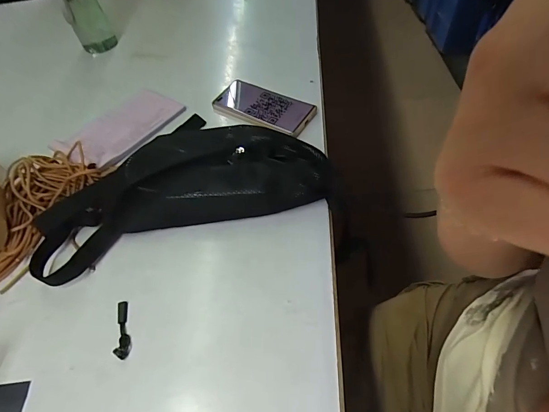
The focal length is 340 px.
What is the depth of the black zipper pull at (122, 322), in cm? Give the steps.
Edge pixels: (126, 301), (120, 359)
Actual span parallel to the image plane ≈ 6.3 cm
Apparent span = sqrt((126 - 120)^2 + (359 - 301)^2) = 58 px
Depth = focal length * actual span / apparent span = 340 * 6.3 / 58 = 36.9 cm
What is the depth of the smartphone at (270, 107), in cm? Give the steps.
Edge pixels: (220, 93), (308, 122)
Actual span parallel to the image plane ≈ 15.3 cm
Apparent span = sqrt((308 - 220)^2 + (122 - 93)^2) = 93 px
Depth = focal length * actual span / apparent span = 340 * 15.3 / 93 = 55.9 cm
